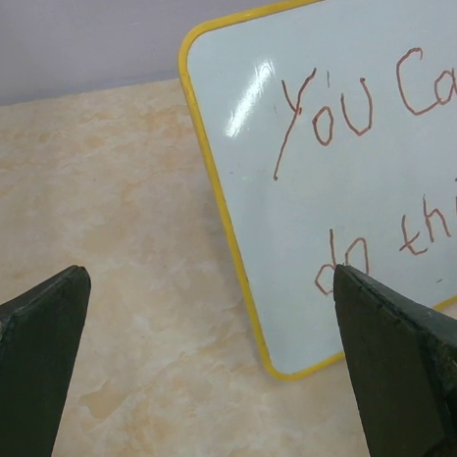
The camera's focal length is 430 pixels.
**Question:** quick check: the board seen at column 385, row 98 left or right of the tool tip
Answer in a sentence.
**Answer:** Horizontally, the board seen at column 385, row 98 is offset from the gripper to the right.

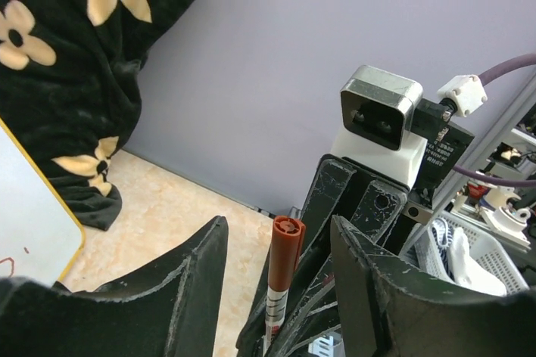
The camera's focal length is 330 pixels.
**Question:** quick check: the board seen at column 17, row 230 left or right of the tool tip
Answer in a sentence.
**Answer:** Horizontally, the board seen at column 17, row 230 is offset from the gripper to the left.

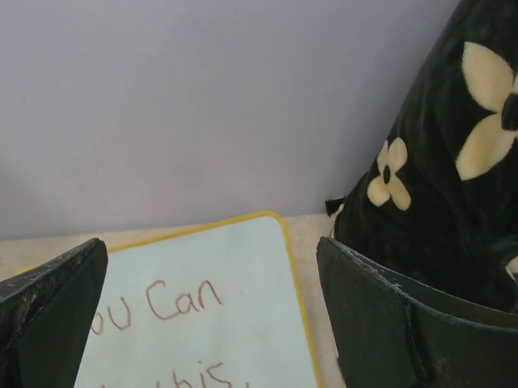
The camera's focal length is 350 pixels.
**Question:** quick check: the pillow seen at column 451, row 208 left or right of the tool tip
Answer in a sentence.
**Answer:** Horizontally, the pillow seen at column 451, row 208 is offset from the gripper to the right.

